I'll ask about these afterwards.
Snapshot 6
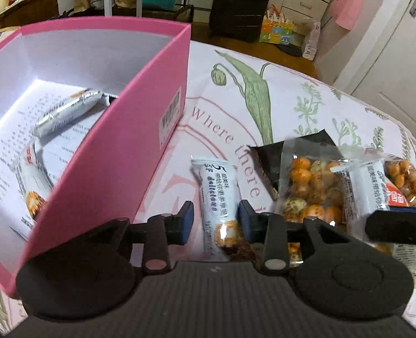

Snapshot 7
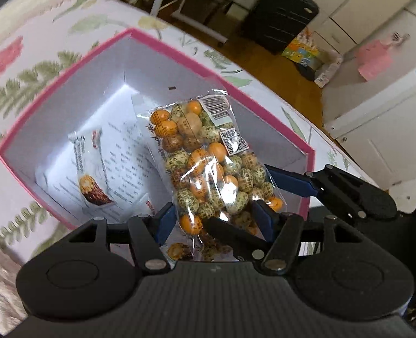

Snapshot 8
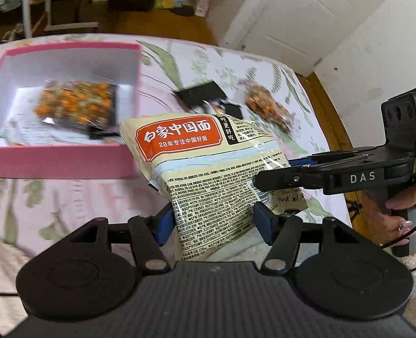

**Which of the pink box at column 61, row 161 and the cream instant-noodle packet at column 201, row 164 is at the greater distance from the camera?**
the pink box

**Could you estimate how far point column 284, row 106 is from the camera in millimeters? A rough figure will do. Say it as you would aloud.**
five hundred forty-one millimetres

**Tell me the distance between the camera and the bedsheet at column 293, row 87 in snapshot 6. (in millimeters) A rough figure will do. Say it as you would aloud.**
two hundred eighty-nine millimetres

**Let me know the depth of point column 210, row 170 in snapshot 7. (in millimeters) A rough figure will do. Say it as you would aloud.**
one hundred fifty-six millimetres

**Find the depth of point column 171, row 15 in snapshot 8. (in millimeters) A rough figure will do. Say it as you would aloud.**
one thousand two hundred seventy millimetres

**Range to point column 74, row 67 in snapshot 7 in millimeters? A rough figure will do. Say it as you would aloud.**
one hundred forty-six millimetres

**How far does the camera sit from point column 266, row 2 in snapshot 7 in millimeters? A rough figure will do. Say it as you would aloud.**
nine hundred thirty-three millimetres

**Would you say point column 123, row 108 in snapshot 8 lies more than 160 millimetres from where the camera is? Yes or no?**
yes

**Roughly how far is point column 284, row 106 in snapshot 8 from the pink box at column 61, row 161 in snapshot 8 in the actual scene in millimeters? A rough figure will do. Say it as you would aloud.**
five hundred fifty-three millimetres

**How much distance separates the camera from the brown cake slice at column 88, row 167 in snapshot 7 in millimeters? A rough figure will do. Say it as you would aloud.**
two hundred fourteen millimetres

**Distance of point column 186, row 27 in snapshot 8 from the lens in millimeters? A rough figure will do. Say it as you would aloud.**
one thousand two hundred seventy-four millimetres

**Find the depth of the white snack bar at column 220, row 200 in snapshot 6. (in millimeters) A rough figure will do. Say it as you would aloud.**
one hundred fifty-one millimetres

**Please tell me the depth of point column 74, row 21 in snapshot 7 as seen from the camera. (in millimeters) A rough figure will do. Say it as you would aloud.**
two hundred seventy-two millimetres

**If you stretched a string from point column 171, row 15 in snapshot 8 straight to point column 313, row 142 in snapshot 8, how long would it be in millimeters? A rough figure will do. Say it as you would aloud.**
one thousand four hundred ninety-seven millimetres

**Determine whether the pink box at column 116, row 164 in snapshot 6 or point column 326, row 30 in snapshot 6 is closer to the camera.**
the pink box at column 116, row 164 in snapshot 6

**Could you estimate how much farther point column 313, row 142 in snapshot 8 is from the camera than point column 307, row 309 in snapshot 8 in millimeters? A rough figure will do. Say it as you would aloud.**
four hundred eighty-nine millimetres

